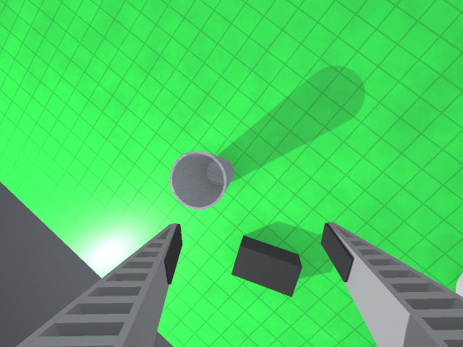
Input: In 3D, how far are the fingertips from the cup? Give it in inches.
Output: Around 7.3 in.
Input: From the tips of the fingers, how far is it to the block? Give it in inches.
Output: Around 7.4 in.
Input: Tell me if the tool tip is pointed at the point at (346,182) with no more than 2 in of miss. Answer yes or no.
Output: No.
